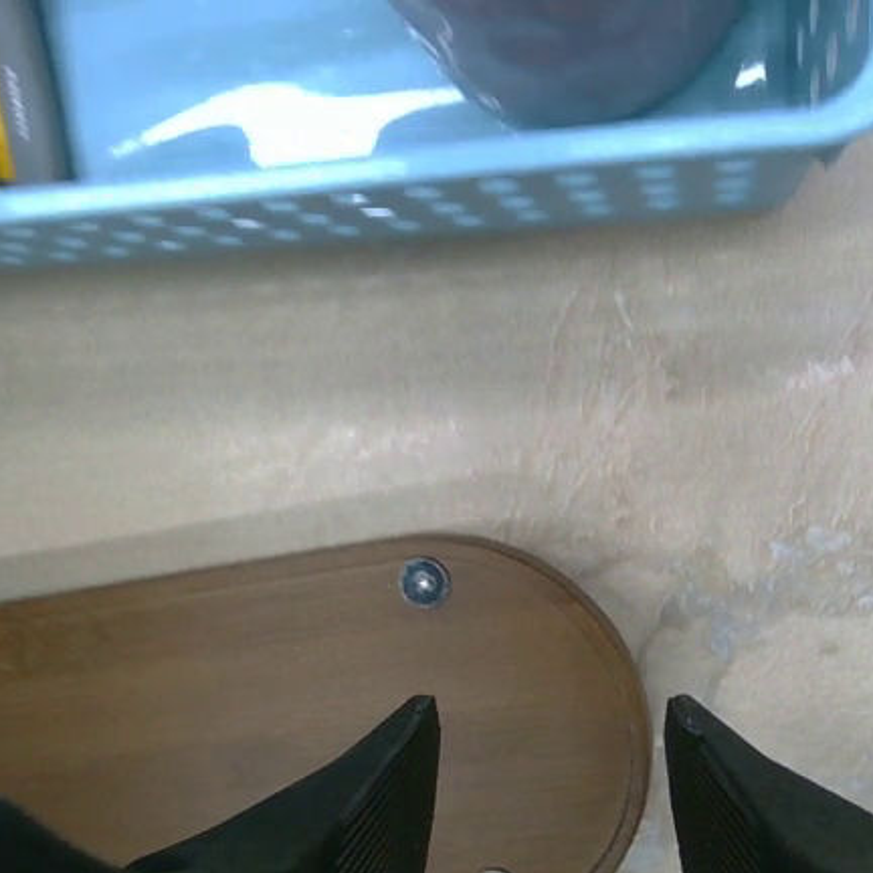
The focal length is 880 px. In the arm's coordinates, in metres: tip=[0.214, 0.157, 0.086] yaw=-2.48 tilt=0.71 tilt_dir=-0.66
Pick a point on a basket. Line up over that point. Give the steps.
Basket: at (300, 203)
Spot straight below the gripper: (598, 646)
Gap right in the picture ≈ -0.046 m
Gap up in the picture ≈ 0.087 m
Picture right, in the arm's axes = (cos(yaw), sin(yaw)) = (cos(-2.48), sin(-2.48)) = (-0.789, -0.614)
Picture up, in the arm's axes = (-sin(yaw), cos(yaw)) = (0.614, -0.789)
Move = gap right * picture right + gap up * picture up = -0.046 * (-0.789, -0.614) + 0.087 * (0.614, -0.789) = (0.090, -0.040) m
Goal = tip + move = (0.214, 0.157) + (0.090, -0.040) = (0.304, 0.117) m
Distance to move = sqrt(0.090^2 + (-0.040)^2) = 0.098 m
Lined up before the move (within 0.02 m)? 0.098 >= 0.02, so no
